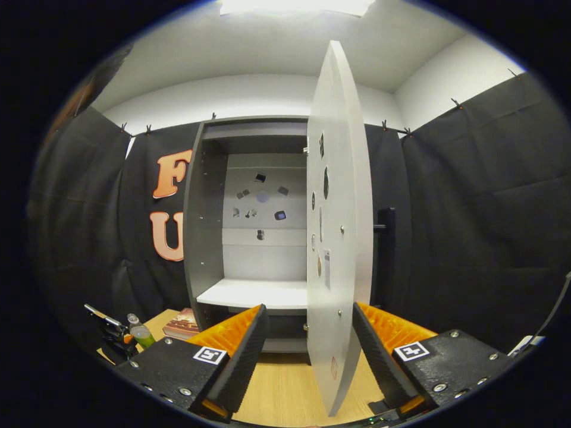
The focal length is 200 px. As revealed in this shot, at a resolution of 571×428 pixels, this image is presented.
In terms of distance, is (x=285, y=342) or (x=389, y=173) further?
(x=389, y=173)

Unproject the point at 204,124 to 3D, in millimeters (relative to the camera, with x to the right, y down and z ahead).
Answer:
(-270, -325, 513)

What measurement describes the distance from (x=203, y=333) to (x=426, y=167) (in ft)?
4.331

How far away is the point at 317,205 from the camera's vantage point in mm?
307

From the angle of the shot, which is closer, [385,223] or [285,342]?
[385,223]

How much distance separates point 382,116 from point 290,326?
82.51 inches

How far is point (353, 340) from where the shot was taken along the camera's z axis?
119mm

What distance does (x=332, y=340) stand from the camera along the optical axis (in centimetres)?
17.1

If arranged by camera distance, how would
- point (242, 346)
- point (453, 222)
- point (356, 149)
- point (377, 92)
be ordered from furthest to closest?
1. point (377, 92)
2. point (453, 222)
3. point (356, 149)
4. point (242, 346)

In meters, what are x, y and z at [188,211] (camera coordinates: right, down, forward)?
(-0.274, -0.008, 0.489)

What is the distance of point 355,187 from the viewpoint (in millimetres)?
134

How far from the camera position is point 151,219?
92.7cm

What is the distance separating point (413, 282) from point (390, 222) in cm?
111.7

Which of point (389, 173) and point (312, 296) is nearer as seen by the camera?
point (312, 296)

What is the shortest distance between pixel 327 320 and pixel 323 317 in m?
0.030

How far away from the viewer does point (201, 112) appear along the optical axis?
132.9 centimetres

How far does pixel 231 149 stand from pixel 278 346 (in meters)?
0.865

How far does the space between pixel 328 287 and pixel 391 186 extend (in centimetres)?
100.2

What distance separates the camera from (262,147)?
2.250ft

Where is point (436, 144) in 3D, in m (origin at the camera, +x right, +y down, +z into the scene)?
(0.915, -0.504, 0.823)

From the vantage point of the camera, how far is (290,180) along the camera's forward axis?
31.27 inches

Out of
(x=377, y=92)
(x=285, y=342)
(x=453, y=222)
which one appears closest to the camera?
(x=285, y=342)

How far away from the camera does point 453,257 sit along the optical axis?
698 millimetres
